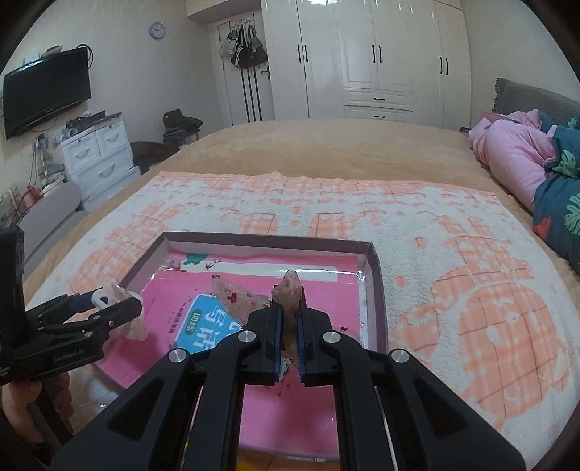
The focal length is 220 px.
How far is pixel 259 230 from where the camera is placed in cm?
34.5

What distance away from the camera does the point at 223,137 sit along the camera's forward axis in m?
1.067

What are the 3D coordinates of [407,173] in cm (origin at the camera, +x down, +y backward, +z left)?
(-16.8, -50.1, -31.0)

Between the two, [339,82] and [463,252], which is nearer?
[463,252]

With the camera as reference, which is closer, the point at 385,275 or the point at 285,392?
the point at 285,392

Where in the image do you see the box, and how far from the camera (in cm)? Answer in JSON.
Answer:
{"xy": [375, 275], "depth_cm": 21.7}

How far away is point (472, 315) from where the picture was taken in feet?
0.576

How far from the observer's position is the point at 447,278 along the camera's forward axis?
22.2 cm

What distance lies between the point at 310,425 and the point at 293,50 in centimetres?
271.4

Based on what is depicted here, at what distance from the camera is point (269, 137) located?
929 mm

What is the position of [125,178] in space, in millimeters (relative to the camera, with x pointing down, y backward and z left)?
(-410, -1201, 1126)

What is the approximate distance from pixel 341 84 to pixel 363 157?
1.944 metres

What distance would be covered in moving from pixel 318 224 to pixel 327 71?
2.345 m

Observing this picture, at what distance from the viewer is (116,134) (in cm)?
106.5

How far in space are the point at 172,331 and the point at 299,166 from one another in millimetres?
483

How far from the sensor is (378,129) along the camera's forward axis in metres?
0.996

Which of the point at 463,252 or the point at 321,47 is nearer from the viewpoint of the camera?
the point at 463,252

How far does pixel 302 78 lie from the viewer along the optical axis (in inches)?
77.26
